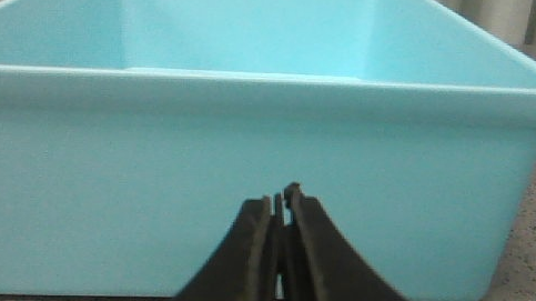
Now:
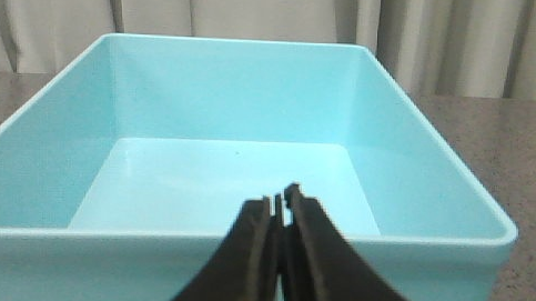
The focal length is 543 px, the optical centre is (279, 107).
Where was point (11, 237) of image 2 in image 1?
[9, 72]
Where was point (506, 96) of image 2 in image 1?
[528, 42]
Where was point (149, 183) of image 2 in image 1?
hidden
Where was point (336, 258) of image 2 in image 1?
on the gripper
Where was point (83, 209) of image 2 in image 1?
hidden
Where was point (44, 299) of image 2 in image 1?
[47, 152]
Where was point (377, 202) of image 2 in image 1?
hidden
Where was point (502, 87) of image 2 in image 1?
[522, 33]
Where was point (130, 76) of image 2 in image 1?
out of view
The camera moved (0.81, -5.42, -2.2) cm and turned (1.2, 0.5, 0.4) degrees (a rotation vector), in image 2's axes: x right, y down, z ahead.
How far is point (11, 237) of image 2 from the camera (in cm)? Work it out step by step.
In image 1: (9, 72)
Lens distortion: small
With the camera's turn undone = (9, 72) rotated by (-1.2, -0.5, -0.4) degrees = (3, 85)
Disparity in y = 85 − 237 = -152 px
Pixels from centre = 85 − 107 = -22 px
Depth = (focal length × move down − pixels from centre × move ahead) / disparity = (543 × (-5.42) − (-22) × (-2.2)) / (-152) = (-2943.06 − 48.4) / (-152) = -2991.46 / (-152) = 19.7 cm
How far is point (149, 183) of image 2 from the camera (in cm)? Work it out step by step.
In image 1: hidden, so can't triangulate
Estimated depth ≈ 44.0 cm
